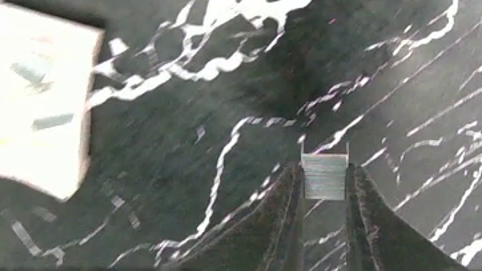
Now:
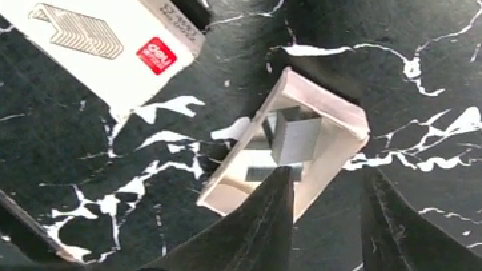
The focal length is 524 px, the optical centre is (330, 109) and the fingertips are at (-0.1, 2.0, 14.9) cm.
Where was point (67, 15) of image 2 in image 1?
out of view
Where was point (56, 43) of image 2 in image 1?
out of view
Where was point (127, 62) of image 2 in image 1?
out of view
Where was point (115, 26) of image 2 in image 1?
out of view
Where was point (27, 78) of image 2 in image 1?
out of view
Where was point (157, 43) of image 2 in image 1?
out of view
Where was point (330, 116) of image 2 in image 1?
[63, 46]
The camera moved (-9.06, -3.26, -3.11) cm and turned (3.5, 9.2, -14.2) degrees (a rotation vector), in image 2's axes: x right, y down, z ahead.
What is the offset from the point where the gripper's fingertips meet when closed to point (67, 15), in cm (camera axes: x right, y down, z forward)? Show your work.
Same point in image 1: out of view, so can't triangulate
Depth by eye ≈ 13.1 cm
Right of the camera = (x − centre x) × depth ÷ focal length = (67 − 330) × 13.1 ÷ 524 = -6.6 cm
Down from the camera = (y − centre y) × depth ÷ focal length = (15 − 109) × 13.1 ÷ 524 = -2.3 cm
From the fingertips = (right, down, depth) − fingertips = (-6.6, -2.3, 13.1) − (-0.1, 2.0, 14.9) = (-6.5, -4.3, -1.8) cm
Between the fingers? no
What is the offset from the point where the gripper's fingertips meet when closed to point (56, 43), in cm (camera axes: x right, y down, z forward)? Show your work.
Same point in image 1: out of view, so can't triangulate
Depth by eye ≈ 13.4 cm
Right of the camera = (x − centre x) × depth ÷ focal length = (56 − 330) × 13.4 ÷ 524 = -7.0 cm
Down from the camera = (y − centre y) × depth ÷ focal length = (43 − 109) × 13.4 ÷ 524 = -1.7 cm
From the fingertips = (right, down, depth) − fingertips = (-7.0, -1.7, 13.4) − (-0.1, 2.0, 14.9) = (-6.9, -3.7, -1.5) cm
Between the fingers? no
